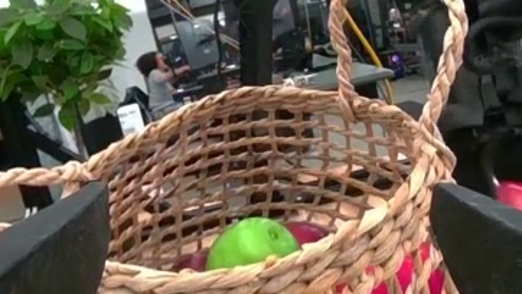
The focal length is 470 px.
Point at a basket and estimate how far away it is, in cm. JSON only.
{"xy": [290, 153], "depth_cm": 46.4}
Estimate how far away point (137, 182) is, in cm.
40.9
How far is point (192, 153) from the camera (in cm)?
44.7
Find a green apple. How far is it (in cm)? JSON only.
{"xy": [255, 239], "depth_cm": 38.5}
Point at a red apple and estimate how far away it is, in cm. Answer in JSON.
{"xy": [306, 231], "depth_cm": 46.1}
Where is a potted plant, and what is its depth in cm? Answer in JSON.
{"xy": [43, 46], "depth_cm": 57.8}
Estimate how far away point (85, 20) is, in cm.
58.9
